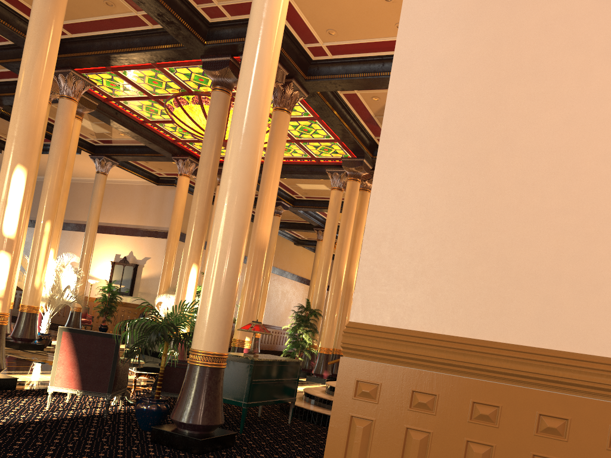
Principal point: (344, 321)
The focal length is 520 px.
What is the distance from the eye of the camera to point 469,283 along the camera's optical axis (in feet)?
8.86

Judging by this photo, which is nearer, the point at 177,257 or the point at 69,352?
the point at 69,352

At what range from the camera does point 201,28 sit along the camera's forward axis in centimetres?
883

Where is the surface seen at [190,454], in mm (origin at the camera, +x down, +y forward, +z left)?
(1200, 4668, 1390)

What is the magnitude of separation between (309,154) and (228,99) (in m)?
5.05

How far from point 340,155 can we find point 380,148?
11908 millimetres

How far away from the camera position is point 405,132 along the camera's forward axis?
2.91 m

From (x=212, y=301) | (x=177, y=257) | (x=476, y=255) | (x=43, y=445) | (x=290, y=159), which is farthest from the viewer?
(x=177, y=257)

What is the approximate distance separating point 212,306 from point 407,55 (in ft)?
9.44

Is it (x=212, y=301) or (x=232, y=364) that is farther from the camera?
(x=232, y=364)

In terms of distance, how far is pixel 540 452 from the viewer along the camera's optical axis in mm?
2485

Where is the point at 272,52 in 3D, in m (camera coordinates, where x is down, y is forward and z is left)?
(-2.62, 5.06, 0.75)

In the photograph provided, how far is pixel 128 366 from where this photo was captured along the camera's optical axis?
237 inches

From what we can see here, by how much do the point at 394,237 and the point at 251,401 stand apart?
143 inches

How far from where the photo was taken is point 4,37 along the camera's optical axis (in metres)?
10.4

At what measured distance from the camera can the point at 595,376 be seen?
2425mm

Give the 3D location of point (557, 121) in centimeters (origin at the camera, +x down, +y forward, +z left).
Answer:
(-101, 261, -105)

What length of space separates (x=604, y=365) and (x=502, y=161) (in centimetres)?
115

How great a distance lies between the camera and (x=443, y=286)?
2.75 metres

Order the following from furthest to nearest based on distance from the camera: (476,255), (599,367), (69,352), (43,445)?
(69,352), (43,445), (476,255), (599,367)

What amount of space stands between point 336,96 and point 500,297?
9348 mm

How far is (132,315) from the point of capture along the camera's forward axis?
20.5 m

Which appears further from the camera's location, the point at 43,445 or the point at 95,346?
the point at 95,346
